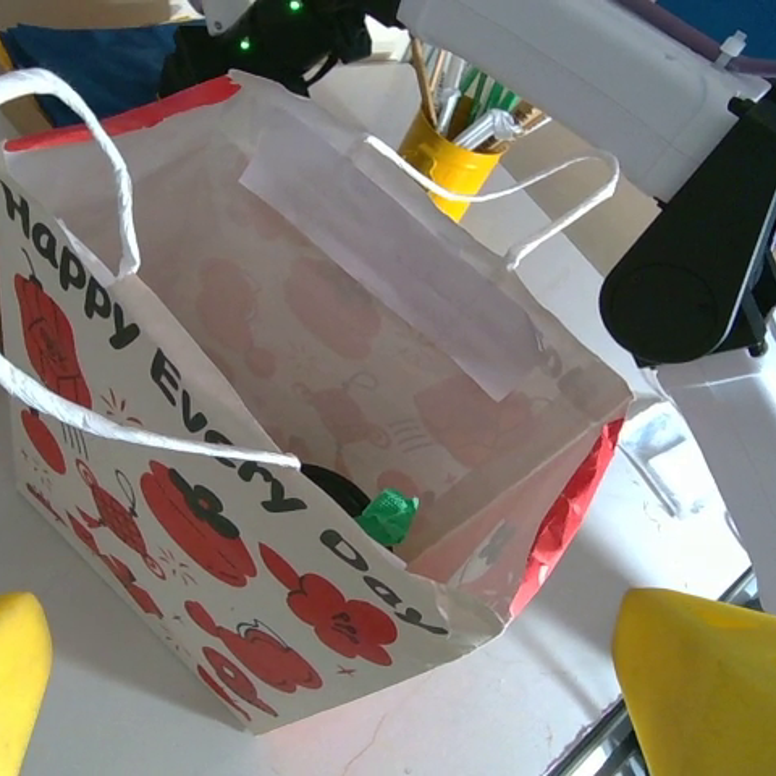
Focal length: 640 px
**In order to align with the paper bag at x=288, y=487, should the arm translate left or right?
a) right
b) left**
b) left

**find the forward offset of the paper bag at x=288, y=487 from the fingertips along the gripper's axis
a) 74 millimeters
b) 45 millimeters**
a) 74 millimeters

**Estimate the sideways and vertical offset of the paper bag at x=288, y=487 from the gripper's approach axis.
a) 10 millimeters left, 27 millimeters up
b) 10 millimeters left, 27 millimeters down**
b) 10 millimeters left, 27 millimeters down

